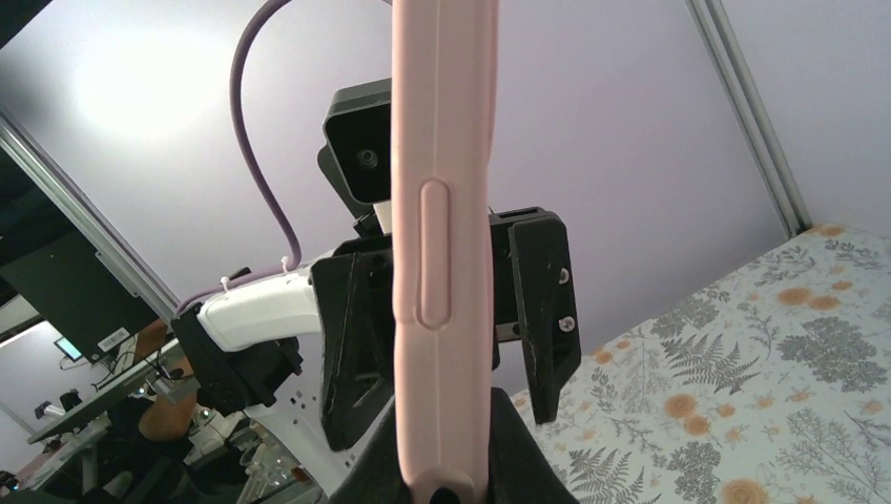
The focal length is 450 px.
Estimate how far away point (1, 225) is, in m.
3.39
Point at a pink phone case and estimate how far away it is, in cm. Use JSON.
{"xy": [443, 28], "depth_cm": 5.1}
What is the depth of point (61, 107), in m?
0.71
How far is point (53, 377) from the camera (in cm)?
325.5
